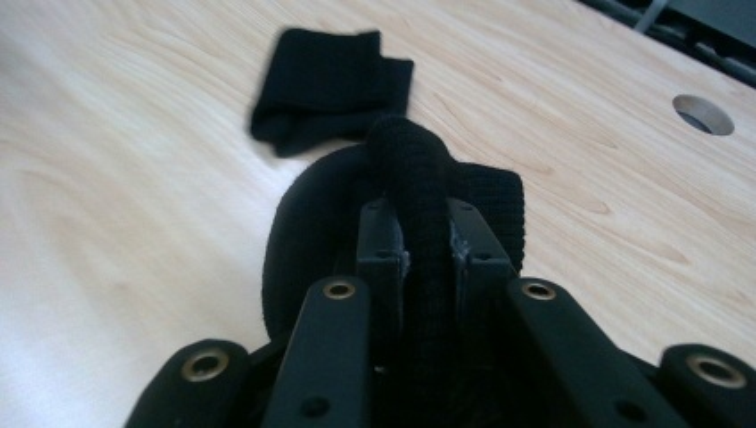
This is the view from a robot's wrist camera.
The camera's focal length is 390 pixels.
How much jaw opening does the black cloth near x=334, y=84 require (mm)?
Approx. 86 millimeters.
